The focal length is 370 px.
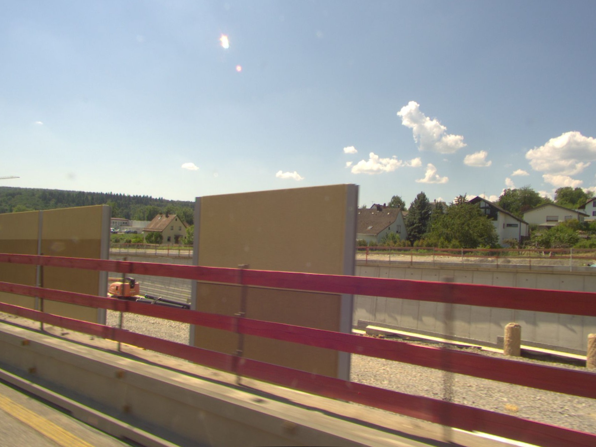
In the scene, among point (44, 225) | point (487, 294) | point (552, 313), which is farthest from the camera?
point (487, 294)

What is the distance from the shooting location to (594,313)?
2274cm

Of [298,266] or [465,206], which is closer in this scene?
[298,266]

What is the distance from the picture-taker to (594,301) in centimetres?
2288

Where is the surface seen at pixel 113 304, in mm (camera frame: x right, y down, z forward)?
(-16384, 6901, 32280)

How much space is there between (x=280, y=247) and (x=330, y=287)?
1.68 metres

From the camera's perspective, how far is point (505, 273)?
1015 inches

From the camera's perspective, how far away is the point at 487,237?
179 feet

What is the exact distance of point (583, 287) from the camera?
919 inches

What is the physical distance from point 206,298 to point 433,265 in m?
21.6

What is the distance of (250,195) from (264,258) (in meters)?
1.70

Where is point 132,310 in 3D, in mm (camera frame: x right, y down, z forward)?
(-13930, 7038, 30686)

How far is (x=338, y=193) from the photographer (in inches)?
337

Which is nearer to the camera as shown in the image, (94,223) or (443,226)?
(94,223)

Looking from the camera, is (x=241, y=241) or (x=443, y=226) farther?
(x=443, y=226)

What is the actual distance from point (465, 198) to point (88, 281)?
66.0m

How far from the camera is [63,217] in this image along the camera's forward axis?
1529 centimetres

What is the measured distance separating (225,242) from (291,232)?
226 centimetres

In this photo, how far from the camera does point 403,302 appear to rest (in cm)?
2876

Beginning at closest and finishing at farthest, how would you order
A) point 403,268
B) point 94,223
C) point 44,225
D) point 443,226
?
1. point 94,223
2. point 44,225
3. point 403,268
4. point 443,226

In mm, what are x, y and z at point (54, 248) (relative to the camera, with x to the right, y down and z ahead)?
(-10427, 1014, 15625)

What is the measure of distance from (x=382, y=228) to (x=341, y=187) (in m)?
57.5

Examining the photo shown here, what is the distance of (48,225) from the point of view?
1600 cm
